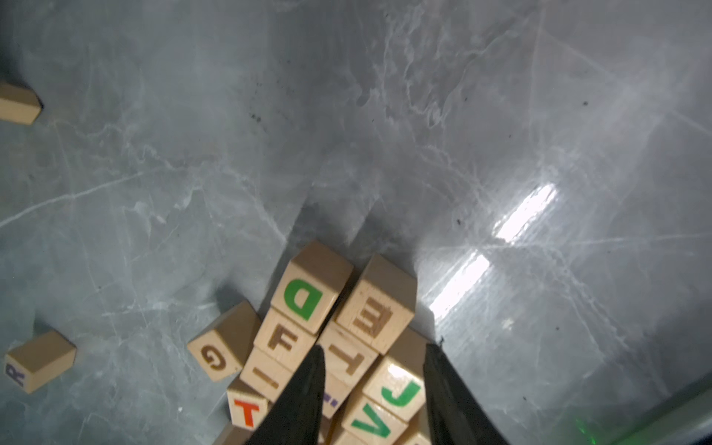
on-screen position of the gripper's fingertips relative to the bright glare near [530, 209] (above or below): below
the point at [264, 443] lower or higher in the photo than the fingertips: lower
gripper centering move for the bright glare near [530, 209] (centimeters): right by 7.9 / up by 3.7
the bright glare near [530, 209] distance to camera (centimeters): 12.2
